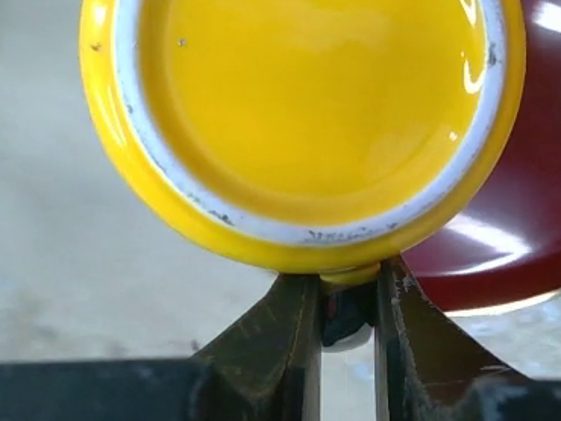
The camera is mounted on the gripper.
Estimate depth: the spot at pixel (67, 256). The camera is 38.3 cm from the spot at pixel (67, 256).
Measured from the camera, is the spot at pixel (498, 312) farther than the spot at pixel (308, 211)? yes
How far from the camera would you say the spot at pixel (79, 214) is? Roughly 37.1 cm.
